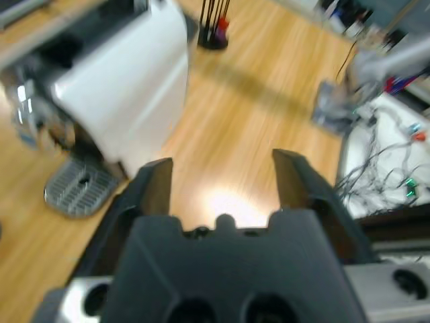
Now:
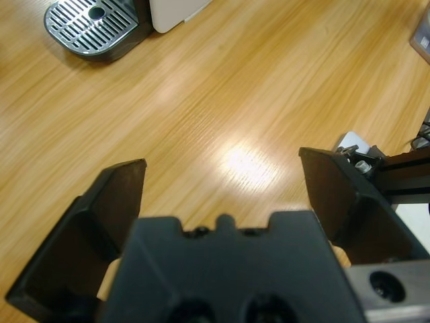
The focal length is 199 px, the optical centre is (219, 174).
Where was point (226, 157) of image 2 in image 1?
hidden
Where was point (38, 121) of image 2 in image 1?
[51, 275]
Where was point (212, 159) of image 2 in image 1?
hidden
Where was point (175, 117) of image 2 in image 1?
hidden
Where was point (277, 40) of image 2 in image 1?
[216, 155]
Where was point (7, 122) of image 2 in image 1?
[26, 283]
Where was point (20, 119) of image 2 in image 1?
[36, 277]
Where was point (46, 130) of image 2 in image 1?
[58, 280]
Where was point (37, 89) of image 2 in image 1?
[45, 249]
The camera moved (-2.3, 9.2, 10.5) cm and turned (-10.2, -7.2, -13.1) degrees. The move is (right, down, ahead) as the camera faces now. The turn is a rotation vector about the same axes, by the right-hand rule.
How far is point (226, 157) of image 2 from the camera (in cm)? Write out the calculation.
Match in image 1: hidden, so can't triangulate
Depth ≈ 24.9 cm
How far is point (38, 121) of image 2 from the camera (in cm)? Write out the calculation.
Match in image 1: (51, 275)
Lens distortion: small
With the camera's turn undone = (51, 275) rotated by (10.2, 7.2, 13.1) degrees = (85, 196)
Parallax in y = 196 - 121 = 75 px
Pixels from centre = 196 - 174 = 22 px
Depth = (focal length × move down - pixels from centre × move ahead) / parallax = (199 × 9.2 - 22 × 10.5) / 75 = (1830.8 - 231) / 75 = 1599.8 / 75 = 21.3 cm
